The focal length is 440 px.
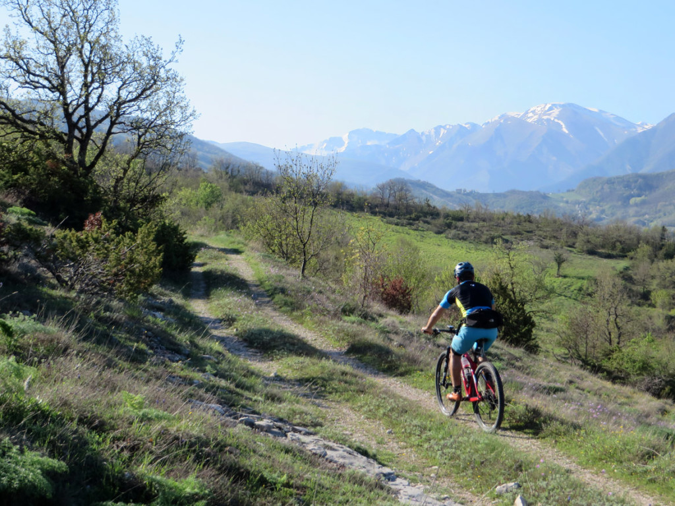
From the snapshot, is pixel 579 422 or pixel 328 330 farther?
pixel 328 330

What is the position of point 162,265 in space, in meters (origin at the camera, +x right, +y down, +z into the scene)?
(-8.99, 0.63, 22.58)

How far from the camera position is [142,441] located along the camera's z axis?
11.8ft

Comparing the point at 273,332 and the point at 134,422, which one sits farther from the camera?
the point at 273,332

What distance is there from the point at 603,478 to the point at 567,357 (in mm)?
42865

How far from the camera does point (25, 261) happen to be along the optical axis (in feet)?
31.6

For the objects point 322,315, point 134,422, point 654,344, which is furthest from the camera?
point 654,344

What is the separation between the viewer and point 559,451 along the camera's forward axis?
6.65 meters

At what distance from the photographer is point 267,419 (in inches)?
258

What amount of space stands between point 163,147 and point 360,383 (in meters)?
19.2

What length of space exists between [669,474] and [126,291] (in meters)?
11.3

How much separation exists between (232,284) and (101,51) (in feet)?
42.0

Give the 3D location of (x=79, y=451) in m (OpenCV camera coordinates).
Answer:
(-1.85, 1.42, 3.14)

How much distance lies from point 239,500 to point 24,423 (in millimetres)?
1658

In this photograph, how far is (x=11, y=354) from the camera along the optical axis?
4688 mm

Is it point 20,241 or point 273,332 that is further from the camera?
point 273,332

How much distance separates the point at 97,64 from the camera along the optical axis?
21.0 m

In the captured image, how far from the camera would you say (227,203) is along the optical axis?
5738 centimetres

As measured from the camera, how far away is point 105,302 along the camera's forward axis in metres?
9.41

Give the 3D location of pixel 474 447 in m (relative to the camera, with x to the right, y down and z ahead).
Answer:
(1.99, 2.82, 6.37)

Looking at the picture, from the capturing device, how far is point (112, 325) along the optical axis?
8492 mm

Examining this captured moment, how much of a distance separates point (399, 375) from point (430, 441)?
4.46 m

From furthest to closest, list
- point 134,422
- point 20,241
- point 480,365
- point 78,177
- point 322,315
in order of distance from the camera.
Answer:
point 78,177
point 322,315
point 20,241
point 480,365
point 134,422
